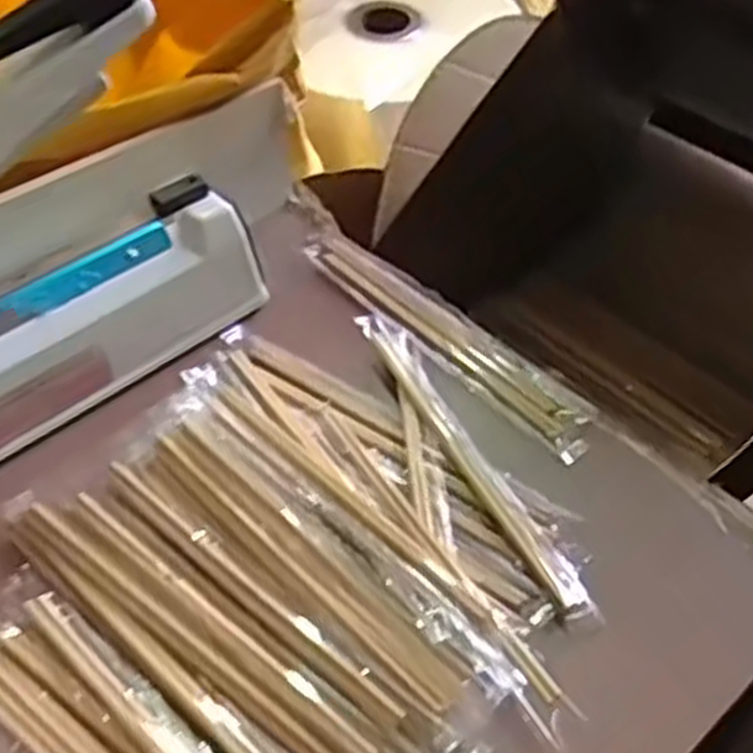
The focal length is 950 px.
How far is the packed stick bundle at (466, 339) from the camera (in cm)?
68.0
